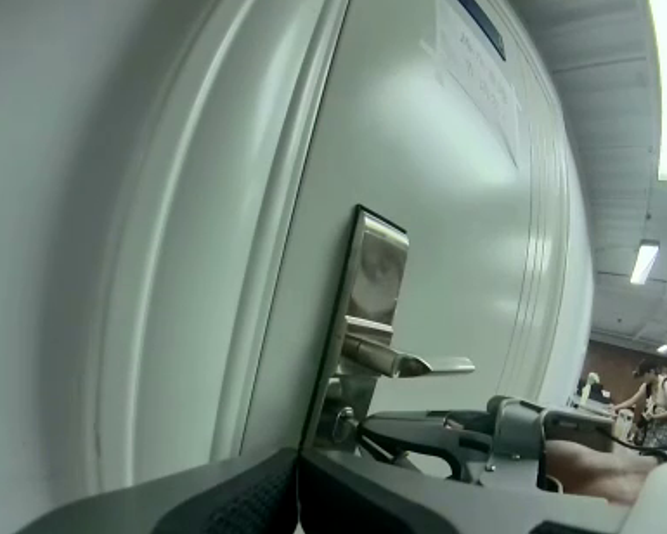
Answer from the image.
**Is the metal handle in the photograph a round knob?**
No, the handle is a lever.

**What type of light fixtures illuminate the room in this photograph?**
Bright, elongated ceiling lights

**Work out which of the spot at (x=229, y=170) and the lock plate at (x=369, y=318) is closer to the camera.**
The spot at (x=229, y=170)

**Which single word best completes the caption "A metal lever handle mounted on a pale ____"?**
Door

